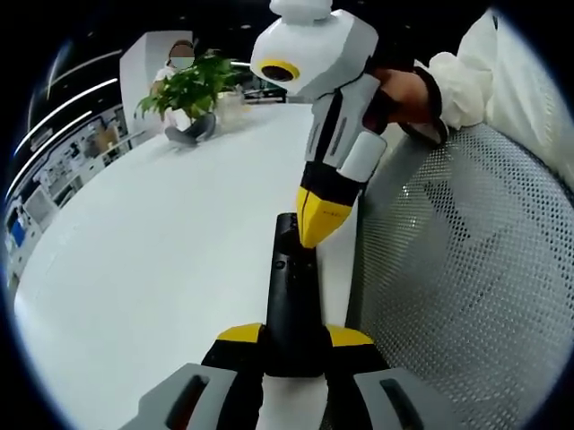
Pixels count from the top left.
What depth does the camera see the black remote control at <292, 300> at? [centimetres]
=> About 12.1 cm.
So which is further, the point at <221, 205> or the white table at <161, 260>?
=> The point at <221, 205>.
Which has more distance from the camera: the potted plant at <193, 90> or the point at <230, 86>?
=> The point at <230, 86>.
